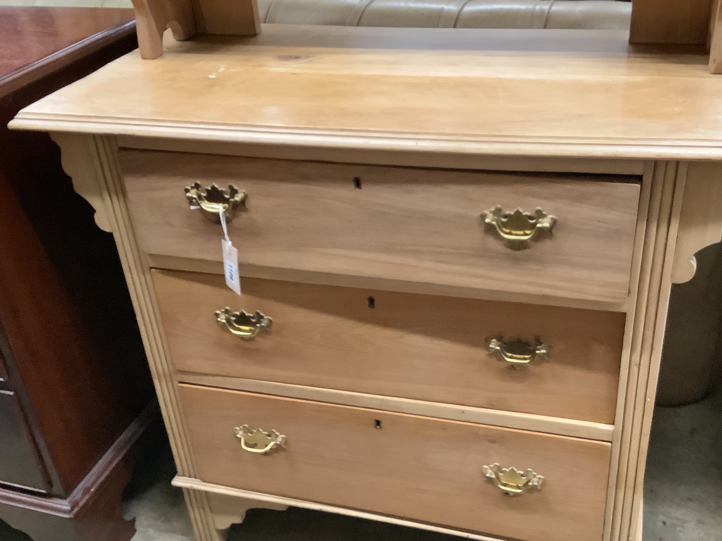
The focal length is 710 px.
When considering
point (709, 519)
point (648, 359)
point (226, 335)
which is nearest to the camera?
point (648, 359)

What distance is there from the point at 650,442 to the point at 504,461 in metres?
0.57

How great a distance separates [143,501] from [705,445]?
109cm

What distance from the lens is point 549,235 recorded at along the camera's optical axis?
76 centimetres

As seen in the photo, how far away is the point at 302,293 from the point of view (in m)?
0.93

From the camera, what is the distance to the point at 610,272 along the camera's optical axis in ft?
2.52

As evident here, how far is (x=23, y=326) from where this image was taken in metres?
1.02

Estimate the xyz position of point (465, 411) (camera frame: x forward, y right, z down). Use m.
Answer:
(0.93, 0.14, 0.19)

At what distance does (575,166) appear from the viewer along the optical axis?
28.6 inches

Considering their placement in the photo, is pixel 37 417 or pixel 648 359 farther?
pixel 37 417

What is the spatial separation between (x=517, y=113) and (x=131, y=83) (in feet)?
1.64

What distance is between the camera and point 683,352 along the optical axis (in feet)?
4.52

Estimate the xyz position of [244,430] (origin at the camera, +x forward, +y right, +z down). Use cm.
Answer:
(106, -17, 24)

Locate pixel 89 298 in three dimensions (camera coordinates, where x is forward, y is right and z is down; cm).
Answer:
(116, -44, 5)

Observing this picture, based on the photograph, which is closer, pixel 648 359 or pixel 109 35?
pixel 648 359

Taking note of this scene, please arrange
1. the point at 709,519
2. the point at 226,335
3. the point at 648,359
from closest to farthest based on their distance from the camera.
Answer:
the point at 648,359 → the point at 226,335 → the point at 709,519

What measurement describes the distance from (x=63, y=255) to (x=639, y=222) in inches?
32.2

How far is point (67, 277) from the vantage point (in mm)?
1100

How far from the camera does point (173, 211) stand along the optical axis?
2.95ft

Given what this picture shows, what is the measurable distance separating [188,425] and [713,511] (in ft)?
3.00

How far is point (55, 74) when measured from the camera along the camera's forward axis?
1.02 m

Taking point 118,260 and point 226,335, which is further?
point 118,260

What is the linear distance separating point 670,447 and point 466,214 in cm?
86
